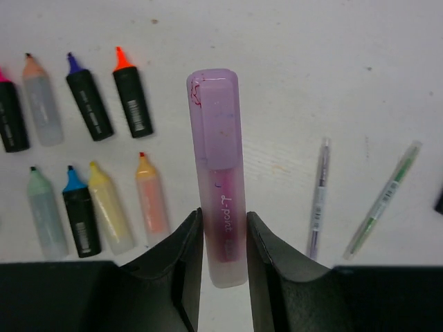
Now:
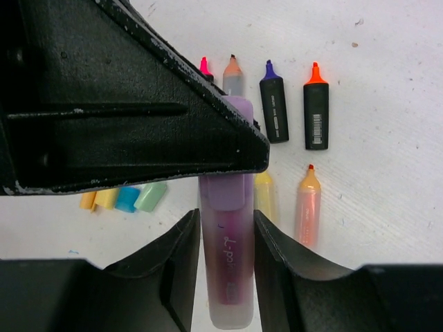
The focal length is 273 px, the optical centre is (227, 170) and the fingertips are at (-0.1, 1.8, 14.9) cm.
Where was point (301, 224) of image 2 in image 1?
[146, 213]
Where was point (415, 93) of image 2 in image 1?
[220, 60]
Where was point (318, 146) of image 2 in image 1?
[142, 133]
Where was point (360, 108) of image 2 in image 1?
[175, 85]
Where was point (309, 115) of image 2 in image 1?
[125, 103]
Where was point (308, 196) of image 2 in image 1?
[145, 184]
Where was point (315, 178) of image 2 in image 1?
[149, 164]
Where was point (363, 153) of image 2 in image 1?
[190, 128]
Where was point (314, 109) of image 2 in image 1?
[128, 96]
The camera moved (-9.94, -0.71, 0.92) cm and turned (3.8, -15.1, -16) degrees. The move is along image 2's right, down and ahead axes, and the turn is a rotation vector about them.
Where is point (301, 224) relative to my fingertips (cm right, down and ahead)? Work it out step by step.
Match in image 1: (146, 213)
Lens distortion: small
With the camera's turn undone = (146, 213) rotated by (-3.8, 15.1, 16) degrees = (208, 216)
Parallax in x = 208 − 301 = -93 px
Pixels from centre = 208 − 227 = -19 px
Depth = (focal length × move right − pixels from centre × move ahead) / parallax = (273 × (-9.94) − (-19) × 0.92) / (-93) = (-2713.62 − (-17.48)) / (-93) = -2696.14 / (-93) = 29.0 cm
Right of the camera = (x − centre x) × depth / focal length = (301 − 227) × 29.0 / 273 = 7.9 cm
Down from the camera = (y − centre y) × depth / focal length = (224 − 170) × 29.0 / 273 = 5.7 cm
From the fingertips = (right, down, depth) − fingertips = (7.9, 5.7, 29.0) − (-0.1, 1.8, 14.9) = (8.0, 3.9, 14.1) cm
Would closing now pinch that exact spot? no
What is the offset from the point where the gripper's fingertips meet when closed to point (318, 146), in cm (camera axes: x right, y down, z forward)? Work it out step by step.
Match in image 1: (142, 133)
Lens distortion: small
With the camera's turn undone = (142, 133) rotated by (-3.8, 15.1, 16) degrees = (226, 141)
Parallax in x = 226 − 318 = -92 px
Pixels from centre = 226 − 227 = -1 px
Depth = (focal length × move right − pixels from centre × move ahead) / parallax = (273 × (-9.94) − (-1) × 0.92) / (-92) = (-2713.62 − (-0.92)) / (-92) = -2712.7 / (-92) = 29.5 cm
Right of the camera = (x − centre x) × depth / focal length = (318 − 227) × 29.5 / 273 = 9.8 cm
Down from the camera = (y − centre y) × depth / focal length = (146 − 170) × 29.5 / 273 = -2.6 cm
From the fingertips = (right, down, depth) − fingertips = (9.8, -2.6, 29.5) − (-0.1, 1.8, 14.9) = (9.9, -4.4, 14.6) cm
Would closing now pinch that exact spot? no
